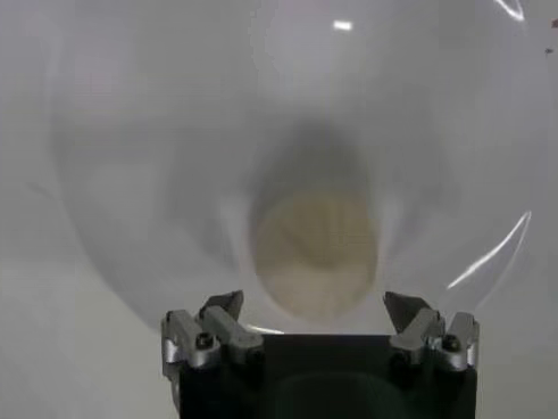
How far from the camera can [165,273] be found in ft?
0.83

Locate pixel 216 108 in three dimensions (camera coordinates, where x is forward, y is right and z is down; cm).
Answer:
(25.4, -4.1, -6.7)

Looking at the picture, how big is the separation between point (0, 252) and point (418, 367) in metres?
0.27

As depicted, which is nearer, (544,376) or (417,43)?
(417,43)

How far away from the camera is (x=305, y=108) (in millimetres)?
257

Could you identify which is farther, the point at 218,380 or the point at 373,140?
the point at 373,140

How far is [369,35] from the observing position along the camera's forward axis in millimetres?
255

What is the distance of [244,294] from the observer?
25.9 centimetres

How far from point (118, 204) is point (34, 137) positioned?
7.2 centimetres

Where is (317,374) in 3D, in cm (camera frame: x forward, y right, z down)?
(13.8, 1.4, 6.1)

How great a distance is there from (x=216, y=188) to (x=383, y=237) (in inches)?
4.76

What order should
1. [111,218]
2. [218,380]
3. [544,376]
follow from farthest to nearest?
[544,376] > [111,218] > [218,380]

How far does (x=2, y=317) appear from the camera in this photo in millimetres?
257

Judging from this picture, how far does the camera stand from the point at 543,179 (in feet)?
0.89

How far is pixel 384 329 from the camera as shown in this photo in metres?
0.27

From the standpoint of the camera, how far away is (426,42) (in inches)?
10.05

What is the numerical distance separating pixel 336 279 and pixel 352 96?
0.13 m

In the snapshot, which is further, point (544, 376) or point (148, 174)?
point (544, 376)

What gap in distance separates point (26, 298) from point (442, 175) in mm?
297

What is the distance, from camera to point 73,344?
10.19 inches

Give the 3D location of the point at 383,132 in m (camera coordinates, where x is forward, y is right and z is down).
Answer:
(0.260, 0.073, -0.053)

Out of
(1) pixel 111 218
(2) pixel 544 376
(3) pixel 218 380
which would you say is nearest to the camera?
(3) pixel 218 380

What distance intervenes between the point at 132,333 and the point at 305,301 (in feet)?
0.39
